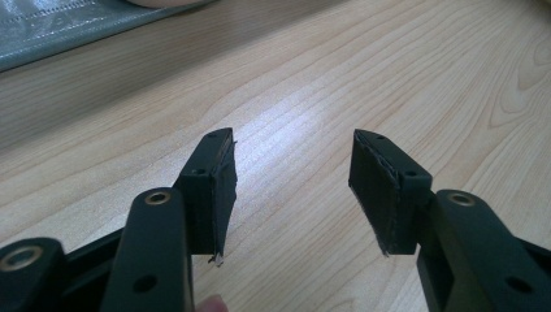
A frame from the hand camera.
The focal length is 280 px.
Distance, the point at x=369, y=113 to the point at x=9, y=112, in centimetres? Best guess: 20.2 centimetres.
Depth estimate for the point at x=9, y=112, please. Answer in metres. Somewhere near 0.136 metres.
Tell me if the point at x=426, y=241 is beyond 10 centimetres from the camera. No
